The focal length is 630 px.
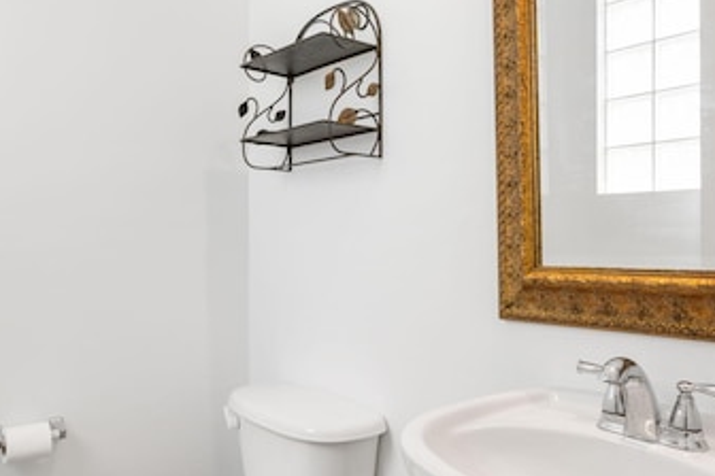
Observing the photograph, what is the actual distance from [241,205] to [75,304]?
1.80 ft

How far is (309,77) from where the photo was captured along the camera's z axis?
1.72 meters

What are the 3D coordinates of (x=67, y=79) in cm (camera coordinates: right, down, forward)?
(-75, -41, 163)

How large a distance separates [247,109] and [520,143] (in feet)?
2.99

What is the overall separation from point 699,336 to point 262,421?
93 cm

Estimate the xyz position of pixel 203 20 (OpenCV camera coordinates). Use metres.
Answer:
(-0.46, -0.64, 1.86)

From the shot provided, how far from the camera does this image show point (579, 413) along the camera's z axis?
1036mm

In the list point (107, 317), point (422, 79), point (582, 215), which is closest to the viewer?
point (582, 215)

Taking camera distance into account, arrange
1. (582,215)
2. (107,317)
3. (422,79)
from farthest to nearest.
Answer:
(107,317) > (422,79) > (582,215)

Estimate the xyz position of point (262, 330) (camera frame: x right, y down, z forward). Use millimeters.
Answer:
(-283, 275, 1875)

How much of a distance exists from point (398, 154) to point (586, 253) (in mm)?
500

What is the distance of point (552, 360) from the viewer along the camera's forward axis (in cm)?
115

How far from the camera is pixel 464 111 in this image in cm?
129

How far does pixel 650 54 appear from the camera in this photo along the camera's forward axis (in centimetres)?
103

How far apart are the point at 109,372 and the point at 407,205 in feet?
3.04

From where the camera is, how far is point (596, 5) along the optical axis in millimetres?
1093

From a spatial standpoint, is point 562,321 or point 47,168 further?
point 47,168

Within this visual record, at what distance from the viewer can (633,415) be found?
0.93 meters

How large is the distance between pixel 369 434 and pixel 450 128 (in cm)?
69

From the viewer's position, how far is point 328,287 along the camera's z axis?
5.35ft

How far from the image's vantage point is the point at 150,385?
1745 mm

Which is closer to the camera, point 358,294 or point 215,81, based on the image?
point 358,294
